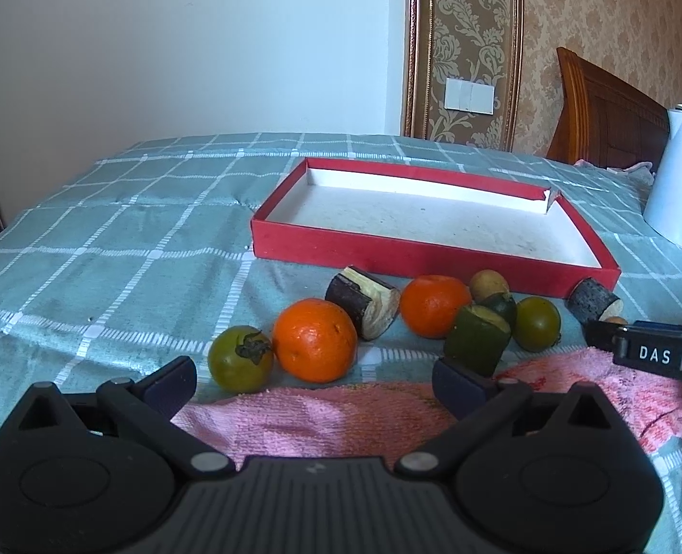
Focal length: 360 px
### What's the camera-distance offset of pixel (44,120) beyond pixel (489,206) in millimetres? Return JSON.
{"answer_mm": 251}

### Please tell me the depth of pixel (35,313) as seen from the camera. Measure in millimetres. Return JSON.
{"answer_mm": 199}

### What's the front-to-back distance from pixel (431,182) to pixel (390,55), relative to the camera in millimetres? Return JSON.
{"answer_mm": 423}

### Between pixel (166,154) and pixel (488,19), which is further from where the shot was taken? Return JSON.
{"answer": "pixel (488,19)"}

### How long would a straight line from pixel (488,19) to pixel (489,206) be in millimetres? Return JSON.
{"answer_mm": 770}

